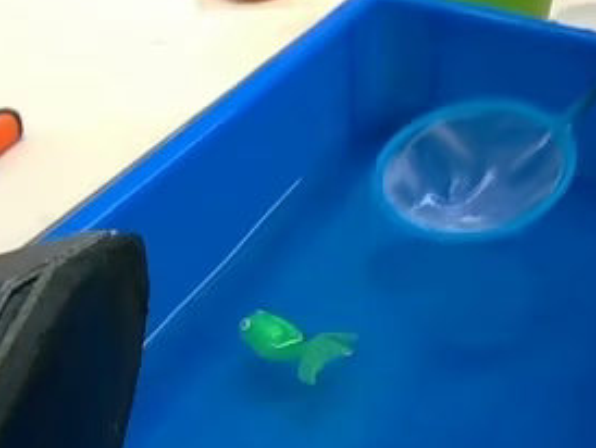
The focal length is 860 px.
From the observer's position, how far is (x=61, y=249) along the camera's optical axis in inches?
3.24

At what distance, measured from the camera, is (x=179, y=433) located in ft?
0.83

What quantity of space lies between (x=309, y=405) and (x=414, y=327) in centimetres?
4.9

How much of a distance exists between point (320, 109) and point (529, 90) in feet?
0.28

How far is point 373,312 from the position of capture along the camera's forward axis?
0.967 feet

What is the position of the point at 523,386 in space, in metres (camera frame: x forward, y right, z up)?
(0.263, 0.071, -0.051)

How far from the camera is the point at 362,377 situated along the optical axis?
26.9cm

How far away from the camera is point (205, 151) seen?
27.4 centimetres

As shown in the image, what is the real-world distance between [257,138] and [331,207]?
0.06 metres

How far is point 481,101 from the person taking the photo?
1.187 feet

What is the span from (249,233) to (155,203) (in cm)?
7.4

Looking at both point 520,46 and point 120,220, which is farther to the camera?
point 520,46

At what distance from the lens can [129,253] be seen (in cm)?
9.3

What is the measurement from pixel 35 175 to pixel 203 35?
0.17 m

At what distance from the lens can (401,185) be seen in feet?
1.10

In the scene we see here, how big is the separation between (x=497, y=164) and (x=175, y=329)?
0.470ft

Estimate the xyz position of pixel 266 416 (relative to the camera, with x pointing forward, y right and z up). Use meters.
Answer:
(0.257, -0.010, -0.058)

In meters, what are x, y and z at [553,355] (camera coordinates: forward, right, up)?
(0.274, 0.084, -0.043)

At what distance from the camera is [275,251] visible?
1.081 feet

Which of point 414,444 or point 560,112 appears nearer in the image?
point 414,444

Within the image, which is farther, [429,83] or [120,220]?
[429,83]
